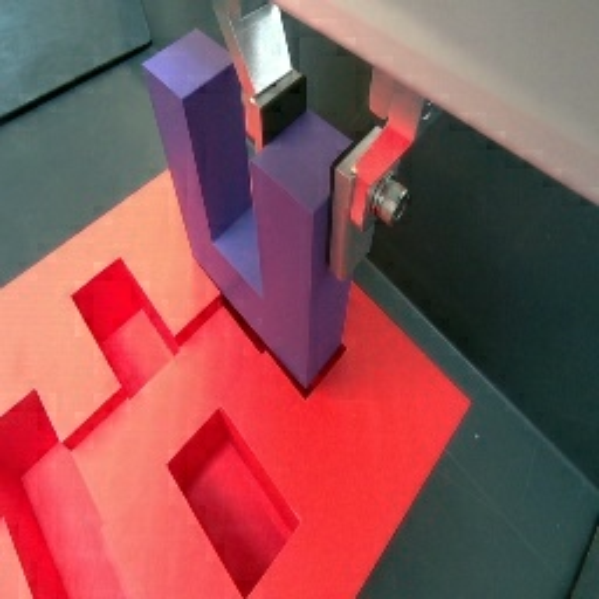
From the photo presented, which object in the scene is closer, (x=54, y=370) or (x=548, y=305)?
(x=54, y=370)

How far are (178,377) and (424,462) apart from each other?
0.136 metres

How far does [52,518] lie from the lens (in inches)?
8.07

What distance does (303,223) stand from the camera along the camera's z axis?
0.427 feet

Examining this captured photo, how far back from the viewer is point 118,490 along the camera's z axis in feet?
0.593

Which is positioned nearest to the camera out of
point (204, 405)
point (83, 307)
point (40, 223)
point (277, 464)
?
point (277, 464)

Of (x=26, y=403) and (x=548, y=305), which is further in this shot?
(x=548, y=305)

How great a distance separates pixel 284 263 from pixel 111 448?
120 mm

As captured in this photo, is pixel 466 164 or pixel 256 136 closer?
pixel 256 136

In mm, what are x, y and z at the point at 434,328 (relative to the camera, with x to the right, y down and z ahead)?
(108, 17, 277)

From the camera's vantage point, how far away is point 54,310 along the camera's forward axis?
214 mm

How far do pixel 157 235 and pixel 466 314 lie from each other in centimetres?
21.7

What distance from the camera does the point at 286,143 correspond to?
0.139 meters

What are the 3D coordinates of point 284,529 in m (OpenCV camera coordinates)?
(-0.005, 0.100, 0.210)

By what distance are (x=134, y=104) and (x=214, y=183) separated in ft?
0.867

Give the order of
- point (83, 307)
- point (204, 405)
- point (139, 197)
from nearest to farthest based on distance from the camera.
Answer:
point (204, 405) → point (83, 307) → point (139, 197)

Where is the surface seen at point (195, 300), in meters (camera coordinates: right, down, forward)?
(-0.059, 0.001, 0.220)

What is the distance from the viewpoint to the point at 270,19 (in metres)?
0.130

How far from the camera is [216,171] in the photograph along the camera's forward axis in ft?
0.618

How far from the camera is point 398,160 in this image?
0.116 metres

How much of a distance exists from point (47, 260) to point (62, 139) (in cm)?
18.5

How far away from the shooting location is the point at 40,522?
0.668 feet

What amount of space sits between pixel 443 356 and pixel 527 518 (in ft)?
0.293
